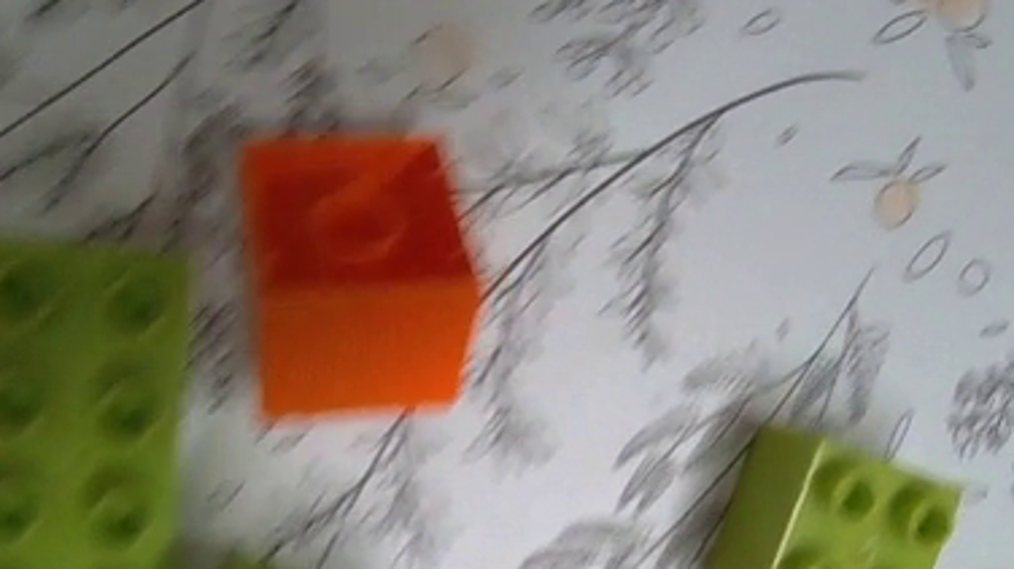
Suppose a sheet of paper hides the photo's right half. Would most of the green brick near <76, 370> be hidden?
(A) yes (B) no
B
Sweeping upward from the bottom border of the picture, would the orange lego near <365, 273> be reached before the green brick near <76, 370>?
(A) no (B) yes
A
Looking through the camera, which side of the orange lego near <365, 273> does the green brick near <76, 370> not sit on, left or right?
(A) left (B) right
B
